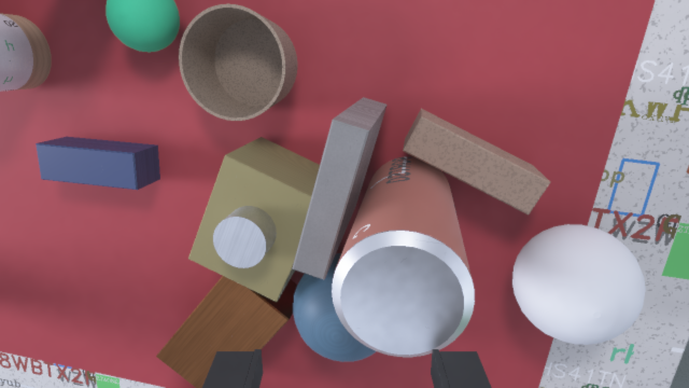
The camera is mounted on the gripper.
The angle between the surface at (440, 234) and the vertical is 0 degrees.
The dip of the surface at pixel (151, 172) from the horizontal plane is 90 degrees.
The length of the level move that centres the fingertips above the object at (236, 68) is 5.2 inches.
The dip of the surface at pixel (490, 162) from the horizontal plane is 0 degrees.
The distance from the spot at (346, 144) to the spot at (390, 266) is 2.0 inches.
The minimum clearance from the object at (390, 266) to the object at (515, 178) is 0.2 inches.
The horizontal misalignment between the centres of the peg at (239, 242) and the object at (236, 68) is 3.5 inches.
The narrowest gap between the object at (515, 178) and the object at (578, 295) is 0.7 inches.
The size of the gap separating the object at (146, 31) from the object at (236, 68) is 0.6 inches.
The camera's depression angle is 71 degrees.
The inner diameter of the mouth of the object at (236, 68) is 2.3 inches.
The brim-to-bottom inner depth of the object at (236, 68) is 1.4 inches.
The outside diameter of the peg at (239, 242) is 1.1 inches.
